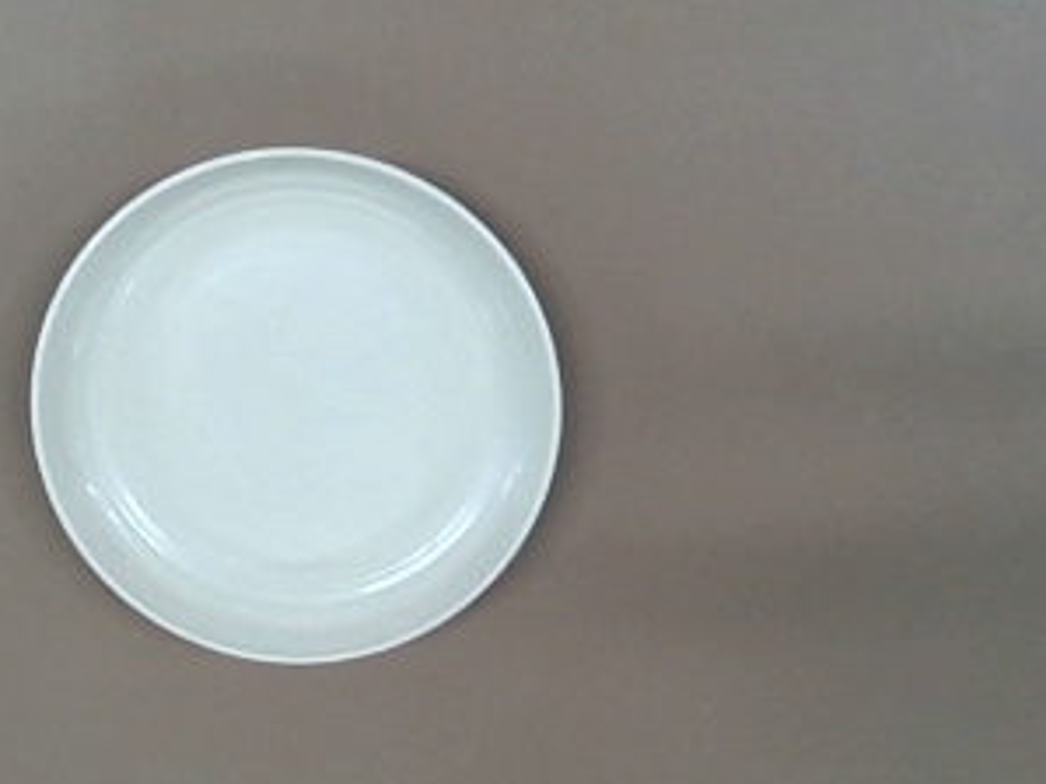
The beige plate has a width of 200 millimeters.
Measured from the camera, the beige plate is 528 millimeters away.
